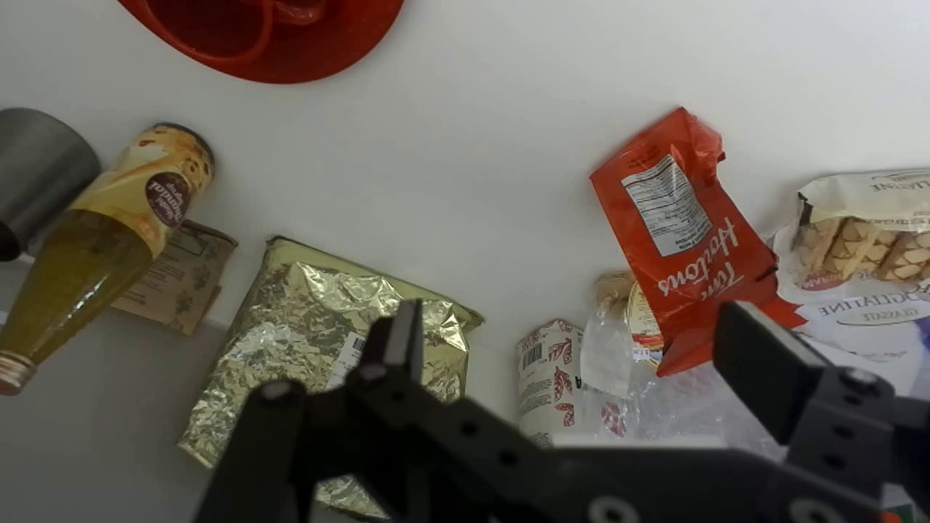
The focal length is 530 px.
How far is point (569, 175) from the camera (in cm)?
50.8
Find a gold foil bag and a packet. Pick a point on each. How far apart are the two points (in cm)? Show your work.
Gold foil bag: pixel (317, 298), depth ≈ 60.6 cm
Packet: pixel (699, 256), depth ≈ 37.5 cm
Offset in the image plane ≈ 33.5 cm
Depth offset = 60.6 − 37.5 = 23.1 cm
Total distance = √(offset in the image plane² + depth offset²) = √(33.5² + 23.1²) = 40.7 cm
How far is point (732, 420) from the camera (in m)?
0.61
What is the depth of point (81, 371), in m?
0.53
